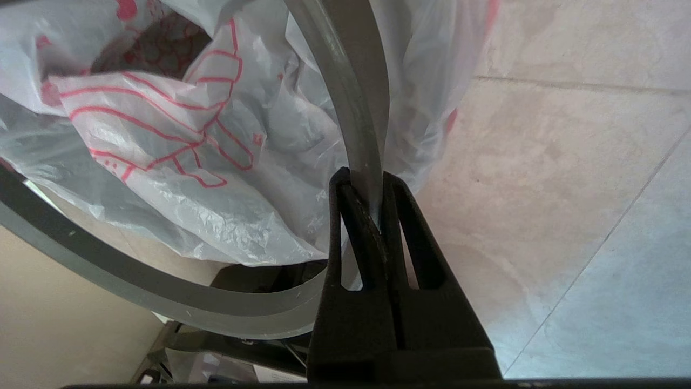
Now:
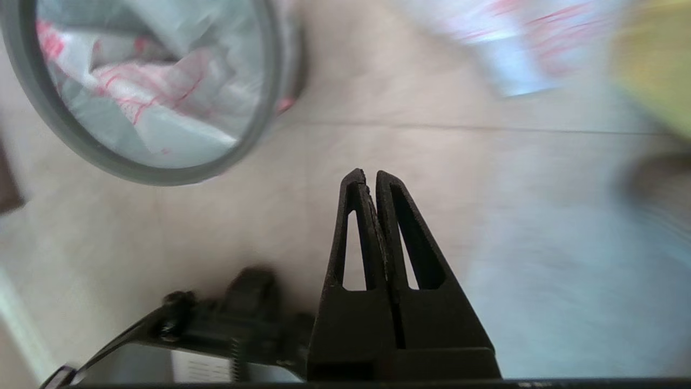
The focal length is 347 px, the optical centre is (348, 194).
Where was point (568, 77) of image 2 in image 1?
out of view
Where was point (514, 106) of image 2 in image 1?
out of view
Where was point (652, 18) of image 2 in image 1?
out of view
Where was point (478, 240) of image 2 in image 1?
[617, 234]
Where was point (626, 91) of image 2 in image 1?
out of view
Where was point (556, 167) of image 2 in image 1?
out of view
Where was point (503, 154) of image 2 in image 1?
out of view
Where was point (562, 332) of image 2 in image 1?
out of view
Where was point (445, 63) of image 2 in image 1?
out of view
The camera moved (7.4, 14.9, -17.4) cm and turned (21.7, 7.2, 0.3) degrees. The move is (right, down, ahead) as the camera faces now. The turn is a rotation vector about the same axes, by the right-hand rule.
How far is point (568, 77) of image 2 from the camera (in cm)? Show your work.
In image 1: out of view, so can't triangulate
Depth ~ 50.8 cm
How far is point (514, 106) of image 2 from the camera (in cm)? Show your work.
In image 1: out of view, so can't triangulate
Depth ~ 54.8 cm
